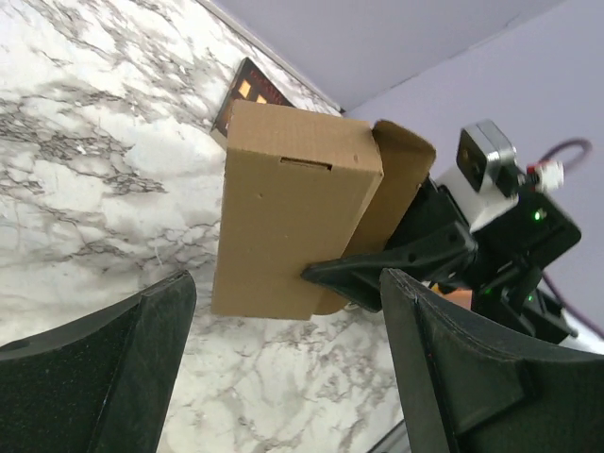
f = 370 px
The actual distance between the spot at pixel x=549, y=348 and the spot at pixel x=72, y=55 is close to 0.435 m.
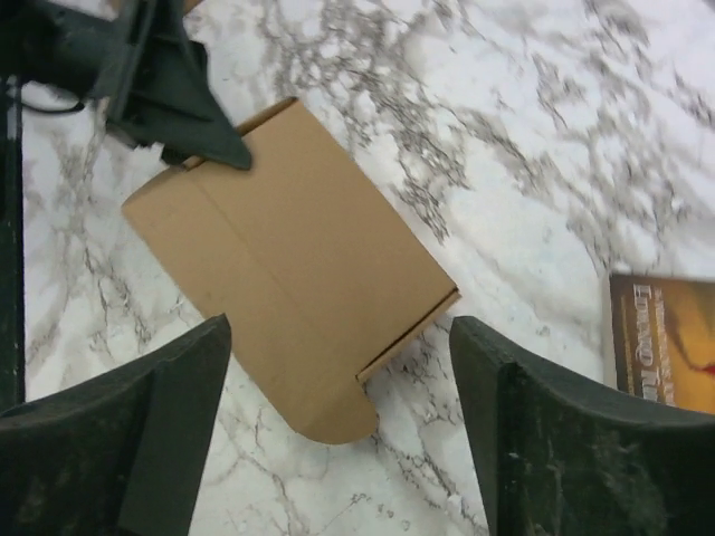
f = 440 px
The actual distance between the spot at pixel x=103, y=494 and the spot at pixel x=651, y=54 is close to 0.510 m.
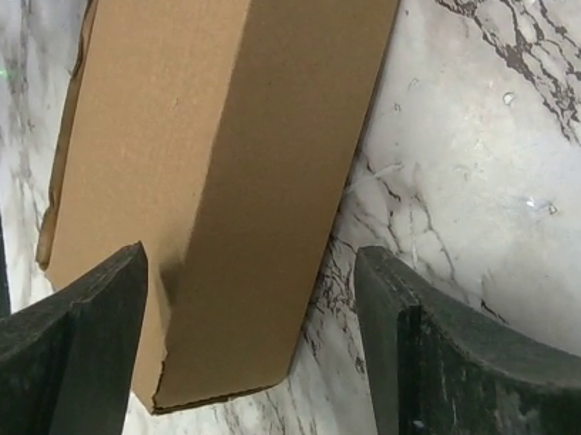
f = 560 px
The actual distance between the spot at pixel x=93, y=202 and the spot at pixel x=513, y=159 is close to 0.132 m.
